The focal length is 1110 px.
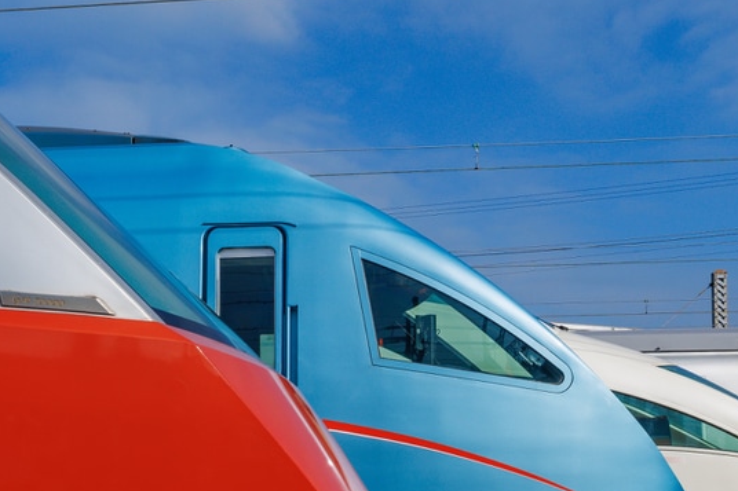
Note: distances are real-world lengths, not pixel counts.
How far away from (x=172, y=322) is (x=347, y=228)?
13.3 feet

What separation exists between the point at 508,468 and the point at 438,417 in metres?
0.44

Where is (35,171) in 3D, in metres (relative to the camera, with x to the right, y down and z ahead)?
(-0.70, -0.16, 2.29)

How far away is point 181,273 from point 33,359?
4.28m

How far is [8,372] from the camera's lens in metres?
1.82

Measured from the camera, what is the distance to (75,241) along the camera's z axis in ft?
6.61

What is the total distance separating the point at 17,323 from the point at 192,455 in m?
0.38

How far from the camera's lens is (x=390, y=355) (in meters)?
5.84

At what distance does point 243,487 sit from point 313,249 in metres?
4.11

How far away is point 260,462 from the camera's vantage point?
6.40 feet

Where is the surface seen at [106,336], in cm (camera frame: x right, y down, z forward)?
(-46, 16, 189)

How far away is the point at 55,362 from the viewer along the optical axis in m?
1.85

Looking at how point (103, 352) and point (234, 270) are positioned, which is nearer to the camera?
point (103, 352)

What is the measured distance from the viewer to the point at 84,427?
6.06 feet

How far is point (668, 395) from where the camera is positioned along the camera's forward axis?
8752 millimetres

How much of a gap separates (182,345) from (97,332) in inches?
6.0

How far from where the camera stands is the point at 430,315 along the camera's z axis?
605 centimetres

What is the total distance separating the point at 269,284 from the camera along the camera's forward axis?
6.04 m

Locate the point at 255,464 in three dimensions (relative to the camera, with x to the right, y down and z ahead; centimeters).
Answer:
(-20, 39, 195)

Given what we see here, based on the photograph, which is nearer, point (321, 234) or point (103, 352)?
point (103, 352)
